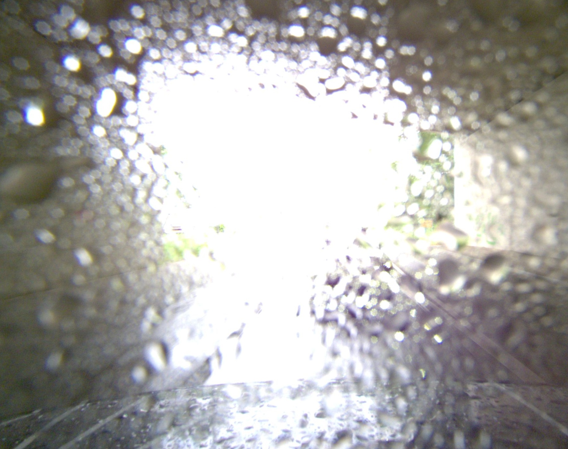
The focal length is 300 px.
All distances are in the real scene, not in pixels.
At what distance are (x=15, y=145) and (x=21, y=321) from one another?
11.6 ft

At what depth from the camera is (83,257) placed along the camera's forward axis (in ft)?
28.1

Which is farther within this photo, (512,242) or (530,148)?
(512,242)

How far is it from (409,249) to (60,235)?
15.7 metres

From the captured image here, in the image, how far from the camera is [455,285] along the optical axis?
7.20m

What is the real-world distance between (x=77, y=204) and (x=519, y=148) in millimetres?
15299

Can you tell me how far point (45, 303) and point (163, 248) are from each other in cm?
691

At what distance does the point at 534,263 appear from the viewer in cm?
894

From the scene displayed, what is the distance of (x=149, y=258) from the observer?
11.1 m

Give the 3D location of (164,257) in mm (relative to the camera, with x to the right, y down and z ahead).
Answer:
(-4766, 1402, 13755)

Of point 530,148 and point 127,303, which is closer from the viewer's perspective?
point 127,303

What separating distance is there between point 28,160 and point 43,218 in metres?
1.23

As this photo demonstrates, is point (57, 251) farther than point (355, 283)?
Yes

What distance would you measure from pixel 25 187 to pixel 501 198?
16364 mm

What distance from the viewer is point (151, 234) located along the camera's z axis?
11.2 metres

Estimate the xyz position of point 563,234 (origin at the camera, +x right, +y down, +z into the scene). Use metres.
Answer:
(9.50, 0.33, 8.64)

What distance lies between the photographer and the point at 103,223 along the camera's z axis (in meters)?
9.22

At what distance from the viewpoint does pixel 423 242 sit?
19378mm

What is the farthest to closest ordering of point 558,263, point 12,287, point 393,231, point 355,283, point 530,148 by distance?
point 393,231 → point 530,148 → point 558,263 → point 12,287 → point 355,283

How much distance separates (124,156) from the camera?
10.1 m

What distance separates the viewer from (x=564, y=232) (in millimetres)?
8659

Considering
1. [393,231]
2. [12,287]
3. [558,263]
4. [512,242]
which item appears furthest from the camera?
[393,231]

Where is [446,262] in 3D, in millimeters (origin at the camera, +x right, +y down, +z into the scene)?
(6624, 1526, 11155)
